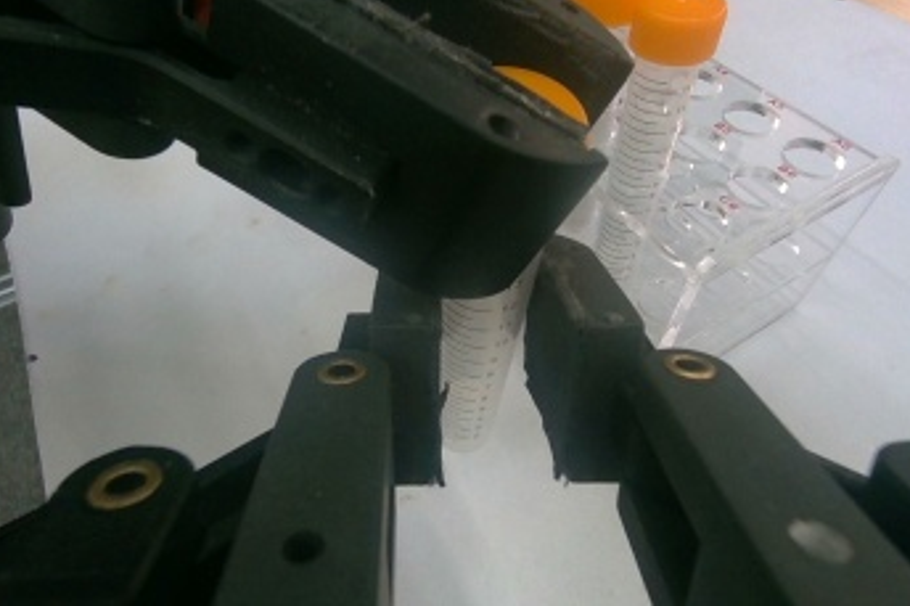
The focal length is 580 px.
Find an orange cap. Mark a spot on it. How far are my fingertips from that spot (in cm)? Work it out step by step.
Where the fingertips would meet: at (486, 321), depth ≈ 11.2 cm
Orange cap: at (681, 9), depth ≈ 12.9 cm
Ahead = object depth − fingertip depth = 12.9 − 11.2 = 1.7 cm
Right of the fingertips ≈ 4.5 cm
Down from the fingertips ≈ -7.0 cm
Total distance = √(ahead² + right² + down²) = √(1.7² + 4.5² + (-7.0)²) = 8.5 cm
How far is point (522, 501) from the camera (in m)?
0.184
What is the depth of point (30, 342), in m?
0.229
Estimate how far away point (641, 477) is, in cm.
7.7
